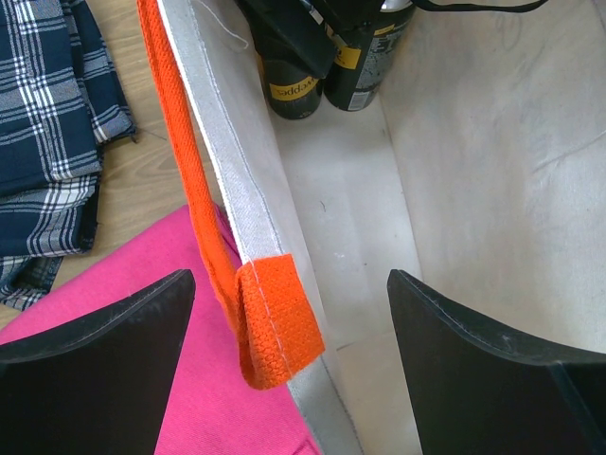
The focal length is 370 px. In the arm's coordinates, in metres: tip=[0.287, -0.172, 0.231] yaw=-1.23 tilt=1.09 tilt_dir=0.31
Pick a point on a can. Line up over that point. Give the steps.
Can: at (365, 57)
Where the gripper would land: (289, 278)
Error right in the image ≈ 0.061 m
Error up in the image ≈ 0.189 m
Image right, in the arm's axes = (cos(yaw), sin(yaw)) = (cos(-1.23), sin(-1.23)) = (0.334, -0.942)
Image up, in the arm's axes = (-sin(yaw), cos(yaw)) = (0.942, 0.334)
Move = error right × image right + error up × image up = 0.061 × (0.334, -0.942) + 0.189 × (0.942, 0.334) = (0.198, 0.006) m
Goal = tip + move = (0.287, -0.172) + (0.198, 0.006) = (0.485, -0.166) m
Distance to move = √(0.198² + 0.006²) = 0.198 m
Lined up before moving (within 0.02 m)? 0.198 ≥ 0.02, so no
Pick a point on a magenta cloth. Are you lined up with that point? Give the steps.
Magenta cloth: at (215, 416)
Where the gripper would land: (289, 278)
Error right in the image ≈ -0.064 m
Error up in the image ≈ -0.102 m
Image right, in the arm's axes = (cos(yaw), sin(yaw)) = (cos(-1.23), sin(-1.23)) = (0.334, -0.942)
Image up, in the arm's axes = (-sin(yaw), cos(yaw)) = (0.942, 0.334)
Move = error right × image right + error up × image up = -0.064 × (0.334, -0.942) + (-0.102) × (0.942, 0.334) = (-0.117, 0.026) m
Goal = tip + move = (0.287, -0.172) + (-0.117, 0.026) = (0.170, -0.146) m
Distance to move = √((-0.117)² + 0.026²) = 0.120 m
Lined up (within 0.02 m)? 0.120 ≥ 0.02, so no
